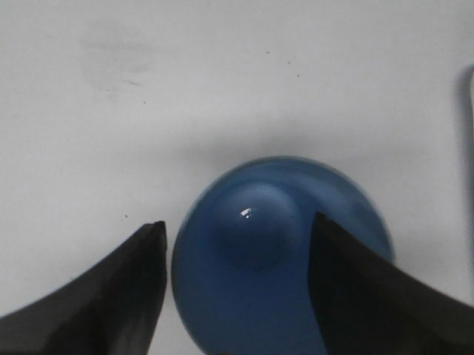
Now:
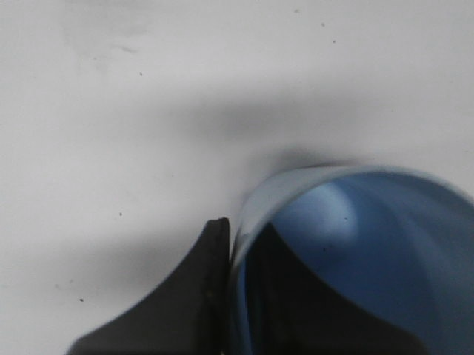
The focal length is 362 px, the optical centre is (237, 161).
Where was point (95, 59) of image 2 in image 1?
[107, 91]
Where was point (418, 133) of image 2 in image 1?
[369, 148]
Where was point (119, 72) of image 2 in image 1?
[127, 101]
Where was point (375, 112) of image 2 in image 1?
[333, 132]
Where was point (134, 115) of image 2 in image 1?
[138, 135]
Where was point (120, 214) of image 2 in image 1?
[126, 216]
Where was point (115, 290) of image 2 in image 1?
hidden
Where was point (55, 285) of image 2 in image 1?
[70, 277]
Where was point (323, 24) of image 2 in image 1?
[289, 63]
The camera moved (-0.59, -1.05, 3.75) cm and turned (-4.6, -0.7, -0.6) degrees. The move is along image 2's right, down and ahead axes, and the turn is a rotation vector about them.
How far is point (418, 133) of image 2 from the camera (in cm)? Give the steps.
Match in image 1: (369, 148)
Lens distortion: small
Without the rotation = (369, 148) rotated by (4.6, 0.7, 0.6) degrees = (375, 120)
Parallax in x = 375 − 418 = -43 px
Pixels from centre = 375 − 237 = 138 px
Depth = (focal length × move right − pixels from centre × move ahead) / parallax = (362 × (-0.59) − 138 × 3.75) / (-43) = (-213.58 − 517.5) / (-43) = -731.08 / (-43) = 17.0 cm
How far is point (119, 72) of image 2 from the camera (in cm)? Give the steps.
Match in image 1: (127, 101)
Lens distortion: small
Without the rotation = (127, 101) rotated by (4.6, 0.7, 0.6) degrees = (131, 70)
Parallax in x = 131 − 119 = 12 px
Pixels from centre = 131 − 237 = -106 px
Depth = (focal length × move right − pixels from centre × move ahead) / parallax = (362 × (-0.59) − (-106) × 3.75) / 12 = (-213.58 − (-397.5)) / 12 = 183.92 / 12 = 15.3 cm
